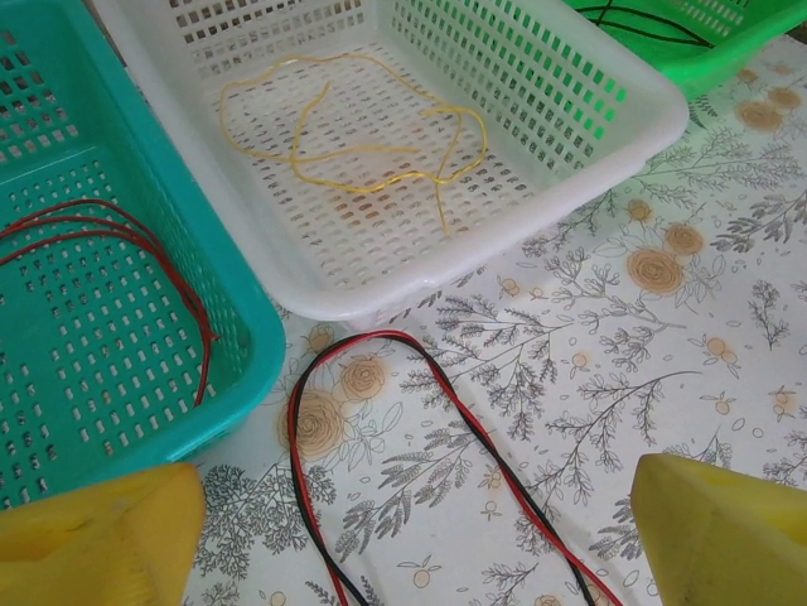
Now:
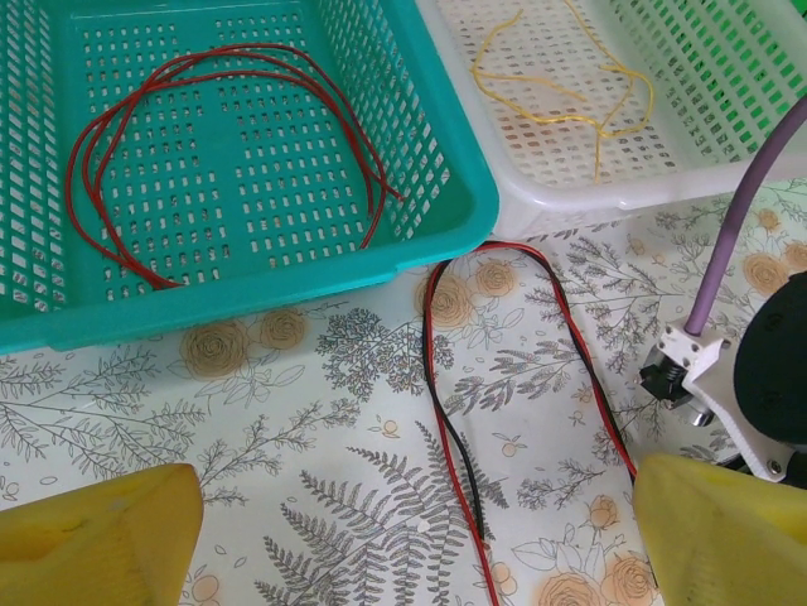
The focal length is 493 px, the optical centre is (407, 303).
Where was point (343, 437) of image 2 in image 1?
out of view
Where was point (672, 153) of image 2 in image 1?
[520, 175]
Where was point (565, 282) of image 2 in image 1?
[441, 354]
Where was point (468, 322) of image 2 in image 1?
[343, 439]
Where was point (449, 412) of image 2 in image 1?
[342, 556]
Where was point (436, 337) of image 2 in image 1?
[311, 470]
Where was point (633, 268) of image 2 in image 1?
[512, 312]
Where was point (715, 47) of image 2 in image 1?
[519, 63]
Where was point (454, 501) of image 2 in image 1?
out of view
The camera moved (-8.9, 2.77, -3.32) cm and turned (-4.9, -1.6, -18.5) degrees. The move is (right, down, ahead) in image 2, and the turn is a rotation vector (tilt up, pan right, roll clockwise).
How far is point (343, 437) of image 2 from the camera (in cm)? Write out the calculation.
In image 1: out of view, so can't triangulate
Depth ≈ 28.7 cm
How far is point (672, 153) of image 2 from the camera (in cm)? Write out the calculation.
In image 1: (520, 175)
Lens distortion: small
With the camera's turn undone = (520, 175) rotated by (4.9, 1.6, 18.5) degrees = (580, 175)
Shift in x = 580 - 672 = -92 px
Pixels from centre = 580 - 407 = 173 px
Depth = (focal length * move right - pixels from centre * move ahead) / shift = (493 * (-8.9) - 173 * (-3.32)) / (-92) = (-4387.7 - (-574.36)) / (-92) = -3813.34 / (-92) = 41.4 cm
